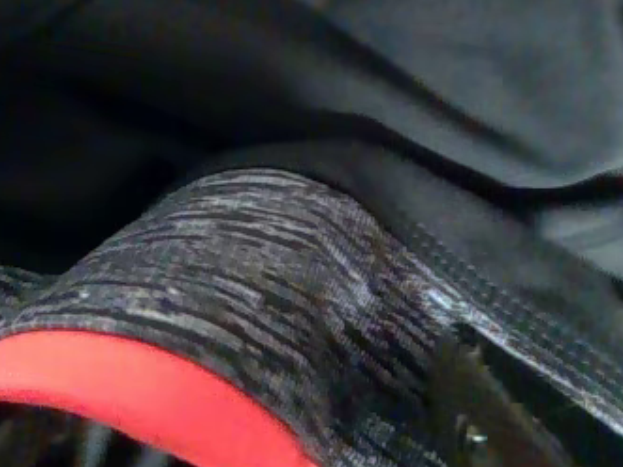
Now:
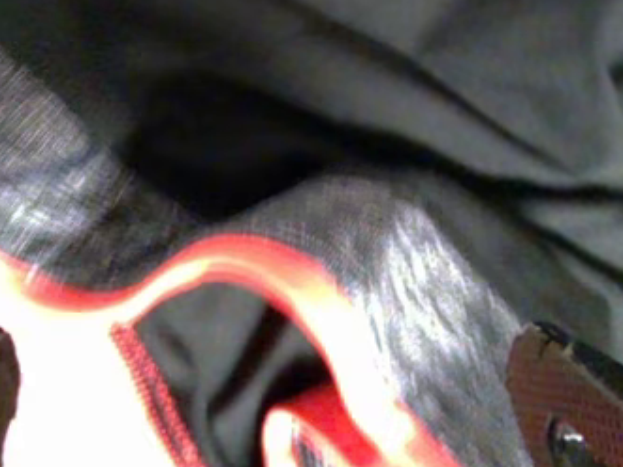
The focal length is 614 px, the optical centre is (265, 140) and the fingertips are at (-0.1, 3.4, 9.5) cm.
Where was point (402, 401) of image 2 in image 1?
out of view
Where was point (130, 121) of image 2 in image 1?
out of view
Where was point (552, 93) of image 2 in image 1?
[532, 54]
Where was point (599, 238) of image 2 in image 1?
[602, 247]
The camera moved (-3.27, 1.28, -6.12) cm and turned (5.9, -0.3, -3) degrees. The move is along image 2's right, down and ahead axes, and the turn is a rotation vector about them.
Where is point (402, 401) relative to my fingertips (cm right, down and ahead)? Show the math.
Same point in image 1: out of view, so can't triangulate
Depth ≈ 13.8 cm
Right of the camera = (x - centre x) · depth / focal length = (402 - 265) · 13.8 / 614 = 3.1 cm
Down from the camera = (y - centre y) · depth / focal length = (401 - 140) · 13.8 / 614 = 5.9 cm
From the fingertips = (right, down, depth) - fingertips = (3.1, 5.9, 13.8) - (-0.1, 3.4, 9.5) = (3.2, 2.5, 4.3) cm
Between the fingers? no
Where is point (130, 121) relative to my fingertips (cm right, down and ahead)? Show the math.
Same point in image 1: out of view, so can't triangulate
Depth ≈ 17.1 cm
Right of the camera = (x - centre x) · depth / focal length = (130 - 265) · 17.1 / 614 = -3.8 cm
Down from the camera = (y - centre y) · depth / focal length = (121 - 140) · 17.1 / 614 = -0.5 cm
From the fingertips = (right, down, depth) - fingertips = (-3.8, -0.5, 17.1) - (-0.1, 3.4, 9.5) = (-3.7, -3.9, 7.6) cm
Between the fingers? no
